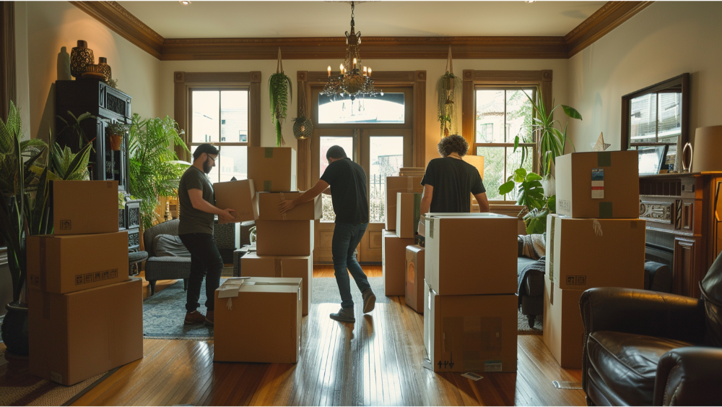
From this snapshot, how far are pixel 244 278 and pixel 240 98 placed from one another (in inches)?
149

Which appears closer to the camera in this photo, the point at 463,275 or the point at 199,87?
the point at 463,275

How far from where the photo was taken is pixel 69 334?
2.14 m

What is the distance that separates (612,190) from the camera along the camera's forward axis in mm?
2398

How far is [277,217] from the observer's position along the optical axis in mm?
3348

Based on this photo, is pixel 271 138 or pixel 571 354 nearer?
pixel 571 354

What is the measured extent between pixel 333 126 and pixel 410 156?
1.13 m

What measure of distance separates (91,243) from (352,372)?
62.0 inches

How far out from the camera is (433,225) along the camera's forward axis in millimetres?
2420

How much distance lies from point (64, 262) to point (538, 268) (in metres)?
2.93

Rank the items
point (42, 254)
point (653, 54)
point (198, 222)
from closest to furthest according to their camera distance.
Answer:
point (42, 254) → point (198, 222) → point (653, 54)

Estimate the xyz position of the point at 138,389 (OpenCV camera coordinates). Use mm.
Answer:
(-1128, 940, 2146)

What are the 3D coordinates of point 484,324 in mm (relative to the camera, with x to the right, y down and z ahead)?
(683, 673, 2352)

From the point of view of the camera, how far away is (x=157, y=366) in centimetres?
242

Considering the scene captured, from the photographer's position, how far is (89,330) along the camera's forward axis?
7.36 feet

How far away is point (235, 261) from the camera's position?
4.02m

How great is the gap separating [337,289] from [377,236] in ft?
5.27

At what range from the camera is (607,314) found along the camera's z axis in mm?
1848

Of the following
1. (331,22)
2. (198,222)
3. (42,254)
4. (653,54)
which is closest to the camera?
(42,254)

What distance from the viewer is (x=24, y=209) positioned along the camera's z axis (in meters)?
2.55

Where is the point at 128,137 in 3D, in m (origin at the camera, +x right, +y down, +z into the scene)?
(-2.43, -0.69, 4.43)

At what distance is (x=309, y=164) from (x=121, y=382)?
3901 mm

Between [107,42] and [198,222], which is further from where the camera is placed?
[107,42]
